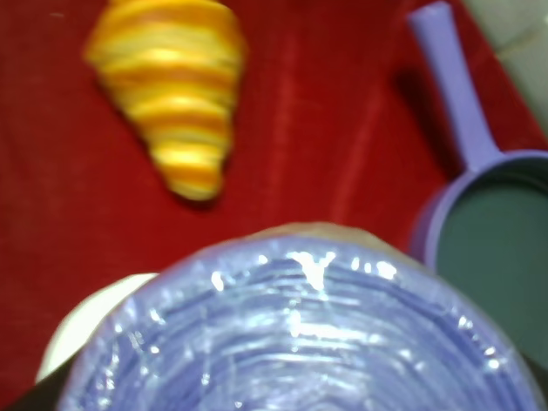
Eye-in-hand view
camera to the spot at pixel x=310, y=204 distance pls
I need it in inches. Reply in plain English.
The z-distance from the camera to the spot at pixel x=310, y=204 is 13.0 inches.
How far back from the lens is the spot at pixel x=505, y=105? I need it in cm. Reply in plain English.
Along the camera's viewing axis, the spot at pixel x=505, y=105 is 37.6 centimetres out.
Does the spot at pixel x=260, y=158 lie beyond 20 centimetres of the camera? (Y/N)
Y.
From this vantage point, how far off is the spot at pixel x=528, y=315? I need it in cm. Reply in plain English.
The camera sees the spot at pixel x=528, y=315 at a depth of 35.1 centimetres.
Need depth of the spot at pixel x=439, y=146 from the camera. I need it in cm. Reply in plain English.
The spot at pixel x=439, y=146 sits 35.6 centimetres from the camera.
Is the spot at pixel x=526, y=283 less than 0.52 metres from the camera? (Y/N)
Y.
